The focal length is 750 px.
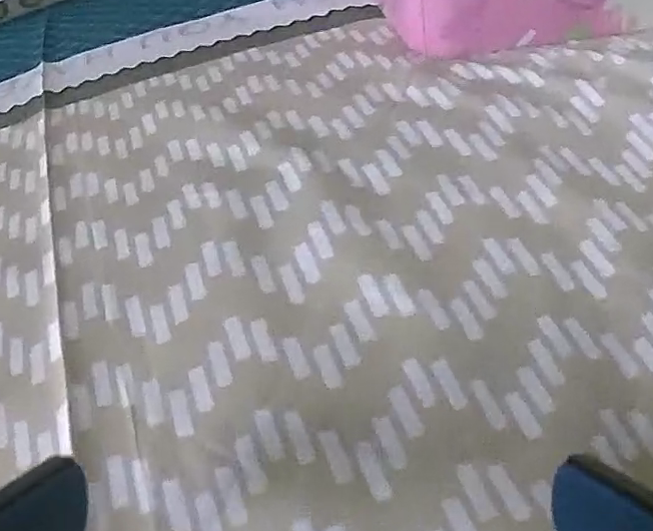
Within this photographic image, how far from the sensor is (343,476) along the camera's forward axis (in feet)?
0.55

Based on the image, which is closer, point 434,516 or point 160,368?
point 434,516

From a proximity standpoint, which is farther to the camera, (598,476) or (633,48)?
(633,48)

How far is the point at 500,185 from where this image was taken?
237 millimetres

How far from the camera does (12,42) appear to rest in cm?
40.0

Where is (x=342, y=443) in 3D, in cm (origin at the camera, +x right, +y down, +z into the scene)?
(0.4, 4.2, 17.5)

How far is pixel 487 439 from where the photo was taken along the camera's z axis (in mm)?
171

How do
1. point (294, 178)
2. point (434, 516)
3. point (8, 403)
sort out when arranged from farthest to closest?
point (294, 178), point (8, 403), point (434, 516)

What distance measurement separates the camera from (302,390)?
188 millimetres

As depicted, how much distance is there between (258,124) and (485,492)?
166 mm

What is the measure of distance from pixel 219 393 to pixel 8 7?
36.1 cm

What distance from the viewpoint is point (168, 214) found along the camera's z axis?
244 mm

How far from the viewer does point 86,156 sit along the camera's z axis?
0.28m

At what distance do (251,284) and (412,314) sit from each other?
4.8 cm

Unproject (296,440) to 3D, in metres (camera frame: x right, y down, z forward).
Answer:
(-0.007, 0.042, 0.177)

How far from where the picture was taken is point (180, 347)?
20.2 centimetres

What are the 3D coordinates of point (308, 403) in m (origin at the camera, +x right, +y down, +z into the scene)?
(-0.004, 0.034, 0.184)

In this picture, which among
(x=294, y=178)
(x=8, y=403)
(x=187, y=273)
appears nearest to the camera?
(x=8, y=403)

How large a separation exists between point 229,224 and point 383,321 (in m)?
0.06

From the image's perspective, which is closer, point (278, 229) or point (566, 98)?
point (278, 229)

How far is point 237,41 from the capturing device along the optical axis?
341mm

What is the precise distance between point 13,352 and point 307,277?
9.1 centimetres
